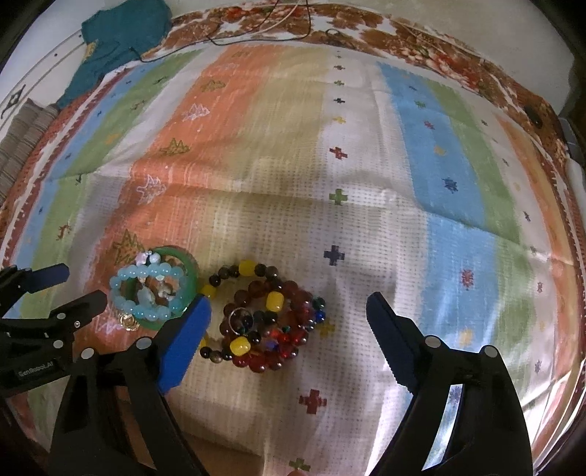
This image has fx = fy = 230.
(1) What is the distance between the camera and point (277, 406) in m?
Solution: 0.127
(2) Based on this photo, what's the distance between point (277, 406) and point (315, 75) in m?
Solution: 0.410
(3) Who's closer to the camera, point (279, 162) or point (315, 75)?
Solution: point (279, 162)
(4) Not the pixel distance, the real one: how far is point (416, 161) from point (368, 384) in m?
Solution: 0.229
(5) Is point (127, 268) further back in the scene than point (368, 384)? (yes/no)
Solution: yes
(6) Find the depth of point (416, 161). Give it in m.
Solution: 0.218
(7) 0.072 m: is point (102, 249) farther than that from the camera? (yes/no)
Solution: yes
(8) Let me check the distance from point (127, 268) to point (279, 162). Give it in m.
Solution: 0.170
